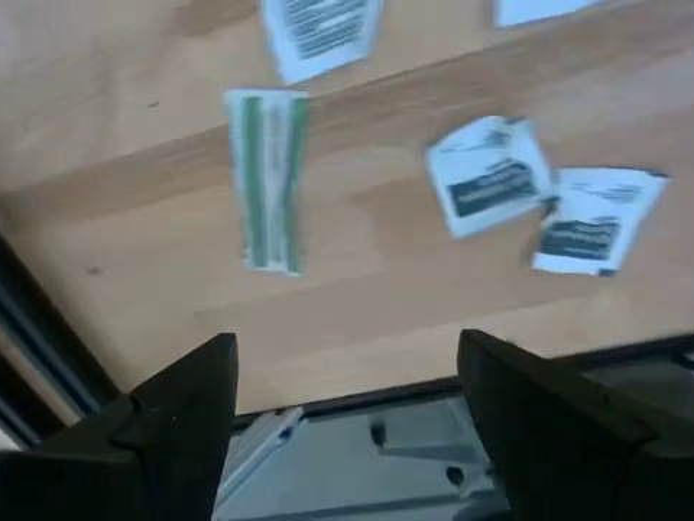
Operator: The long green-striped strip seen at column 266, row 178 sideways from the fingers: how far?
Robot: 2.7 cm to the left.
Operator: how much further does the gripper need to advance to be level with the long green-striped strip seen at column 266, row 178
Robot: Around 11.9 cm forward.
